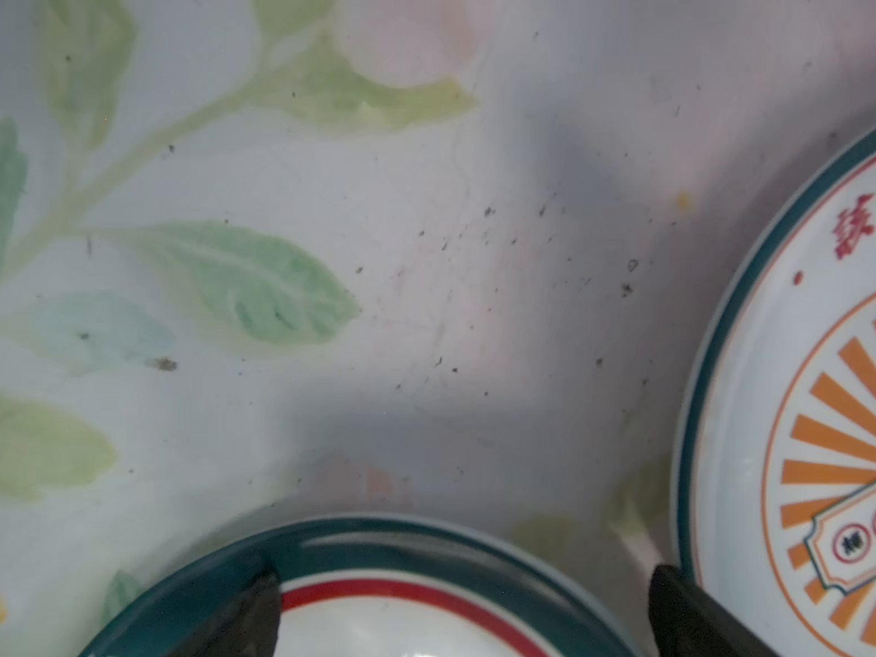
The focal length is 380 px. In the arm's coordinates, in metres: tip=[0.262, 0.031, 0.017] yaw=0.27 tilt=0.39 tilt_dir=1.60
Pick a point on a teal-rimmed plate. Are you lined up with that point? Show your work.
Teal-rimmed plate: pixel (404, 637)
Going straight down, the gripper lands at: (457, 571)
Gap right in the image ≈ -0.014 m
Gap up in the image ≈ -0.019 m
Image right, in the arm's axes = (cos(yaw), sin(yaw)) = (cos(0.27), sin(0.27)) = (0.964, 0.267)
Image up, in the arm's axes = (-sin(yaw), cos(yaw)) = (-0.267, 0.964)
Move = gap right × image right + gap up × image up = -0.014 × (0.964, 0.267) + (-0.019) × (-0.267, 0.964) = (-0.008, -0.022) m
New position = tip + move = (0.262, 0.031) + (-0.008, -0.022) = (0.254, 0.009) m
Length of the move = √((-0.008)² + (-0.022)²) = 0.023 m
Lined up (within 0.02 m)? 0.023 ≥ 0.02, so no
